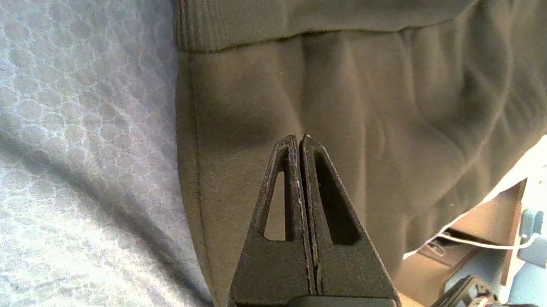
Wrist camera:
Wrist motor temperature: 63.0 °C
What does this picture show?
It shows a dark robot gripper held over a dark brownish cloth that lies on a pale textured surface.
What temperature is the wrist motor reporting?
63.0 °C
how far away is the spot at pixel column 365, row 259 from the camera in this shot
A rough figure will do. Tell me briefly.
Looks like 8 cm.
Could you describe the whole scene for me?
A dark gripper with two tapered fingers points up from the bottom of the view over a dark olive-brown piece of fabric. The fabric lies partly over a pale, bluish-white quilted-looking surface on the left. At the lower right there are some brown items, a white cable and a few cluttered objects that are hard to make out.
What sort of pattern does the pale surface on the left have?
It has a repeating pattern of small rounded, honeycomb-like cells.
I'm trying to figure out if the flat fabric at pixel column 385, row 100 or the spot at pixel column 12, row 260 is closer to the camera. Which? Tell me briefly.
The closer one is the spot at pixel column 12, row 260.
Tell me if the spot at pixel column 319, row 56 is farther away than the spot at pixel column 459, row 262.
nope
